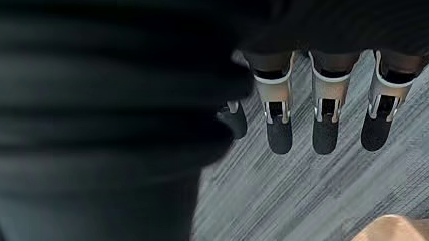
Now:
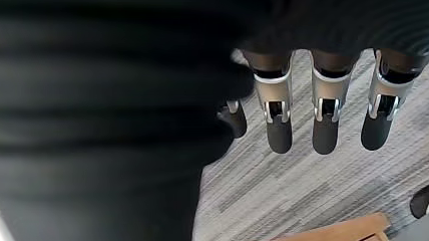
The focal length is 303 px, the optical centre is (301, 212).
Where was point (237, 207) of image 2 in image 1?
[293, 233]
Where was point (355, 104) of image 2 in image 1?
[416, 105]
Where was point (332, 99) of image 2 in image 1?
on the gripper
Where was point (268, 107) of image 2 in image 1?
on the gripper
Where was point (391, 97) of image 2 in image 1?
on the gripper
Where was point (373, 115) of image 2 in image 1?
on the gripper
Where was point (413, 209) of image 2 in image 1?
out of view
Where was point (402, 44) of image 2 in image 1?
on the gripper
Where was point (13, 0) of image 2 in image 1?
on the gripper
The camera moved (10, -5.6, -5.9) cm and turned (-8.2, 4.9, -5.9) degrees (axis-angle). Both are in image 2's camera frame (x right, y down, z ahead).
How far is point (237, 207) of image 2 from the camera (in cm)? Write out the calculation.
In image 1: (293, 233)
Lens distortion: small
Without the rotation = (293, 233) rotated by (8.2, -4.9, 5.9) degrees = (267, 187)
Disparity in x = 267 − 237 = 30 px
Pixels from centre = 267 − 301 = -34 px
Depth = (focal length × move right − pixels from centre × move ahead) / disparity = (303 × 10 − (-34) × (-5.9)) / 30 = (3030 − 200.6) / 30 = 2829.4 / 30 = 94.3 cm
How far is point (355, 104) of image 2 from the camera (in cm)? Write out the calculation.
In image 1: (416, 105)
Lens distortion: small
Without the rotation = (416, 105) rotated by (8.2, -4.9, 5.9) degrees = (406, 69)
Disparity in x = 406 − 355 = 51 px
Pixels from centre = 406 − 301 = 105 px
Depth = (focal length × move right − pixels from centre × move ahead) / disparity = (303 × 10 − 105 × (-5.9)) / 51 = (3030 − (-619.5)) / 51 = 3649.5 / 51 = 71.6 cm
